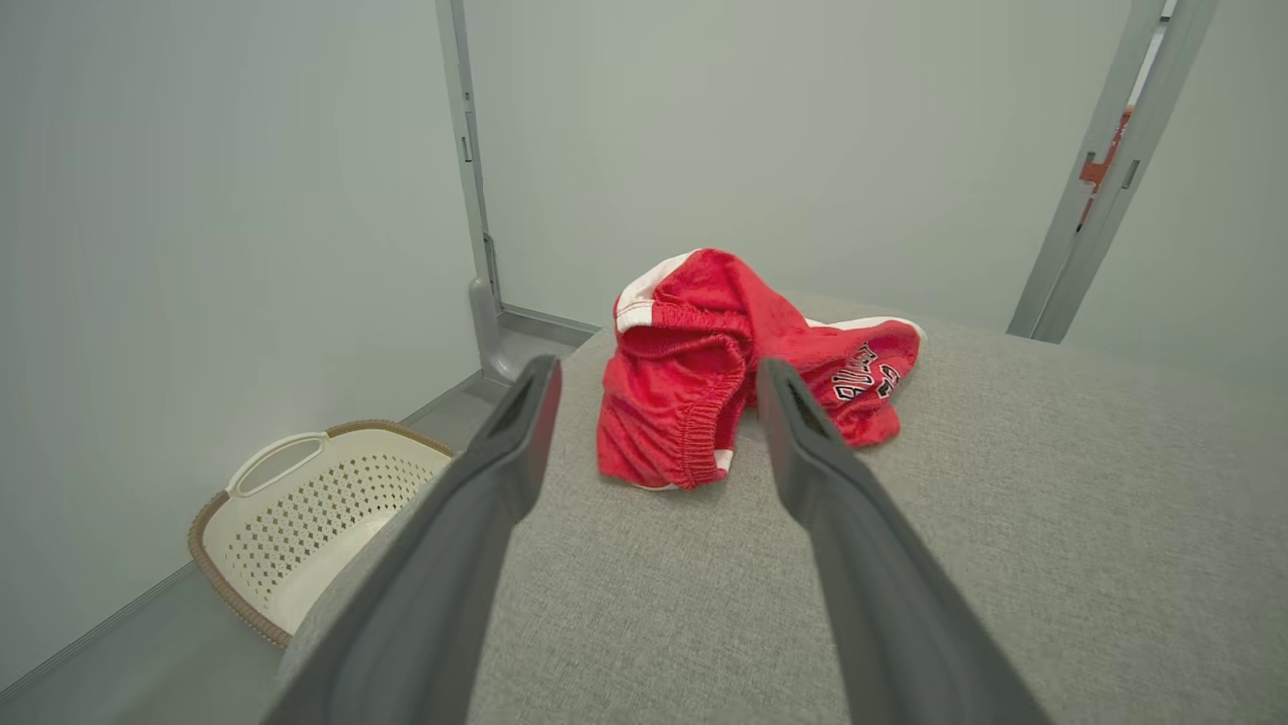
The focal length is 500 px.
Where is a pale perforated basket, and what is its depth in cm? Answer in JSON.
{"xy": [279, 532], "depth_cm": 58.6}
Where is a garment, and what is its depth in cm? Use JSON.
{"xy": [704, 318], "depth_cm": 29.8}
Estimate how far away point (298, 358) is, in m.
0.58
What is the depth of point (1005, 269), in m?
0.69
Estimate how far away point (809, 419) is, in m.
0.09
